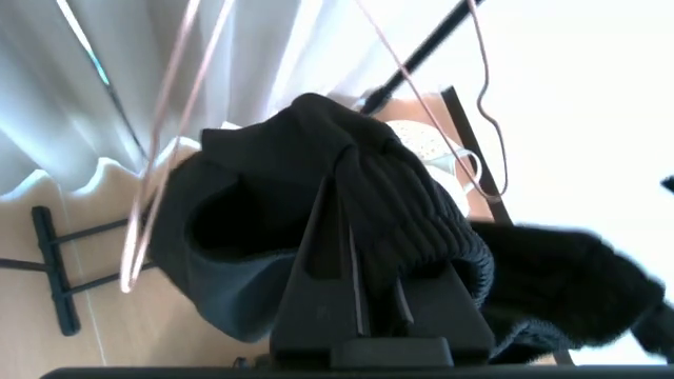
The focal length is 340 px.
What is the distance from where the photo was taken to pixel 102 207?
42.54 inches

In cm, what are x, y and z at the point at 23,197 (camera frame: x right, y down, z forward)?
(-92.3, 2.2, 101.5)

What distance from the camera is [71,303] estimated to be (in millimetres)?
1019

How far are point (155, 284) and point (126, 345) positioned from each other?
191 millimetres

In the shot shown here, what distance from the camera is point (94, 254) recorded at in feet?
3.48

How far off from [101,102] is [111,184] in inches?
17.14

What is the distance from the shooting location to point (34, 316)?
0.99 m

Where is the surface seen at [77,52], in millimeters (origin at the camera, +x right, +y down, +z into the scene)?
(-459, -248, 611)

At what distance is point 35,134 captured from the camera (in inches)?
30.60

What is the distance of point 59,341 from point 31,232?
33.0cm

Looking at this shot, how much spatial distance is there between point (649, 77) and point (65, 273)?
1858 mm

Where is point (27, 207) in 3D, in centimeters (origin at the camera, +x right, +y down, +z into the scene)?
(-90.8, 5.3, 101.2)

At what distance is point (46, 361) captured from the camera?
38.22 inches

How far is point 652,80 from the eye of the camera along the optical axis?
1032mm

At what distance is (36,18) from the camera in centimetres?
52.1

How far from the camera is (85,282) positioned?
1041 mm

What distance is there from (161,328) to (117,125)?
2.124 ft

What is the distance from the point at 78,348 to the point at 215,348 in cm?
38.6
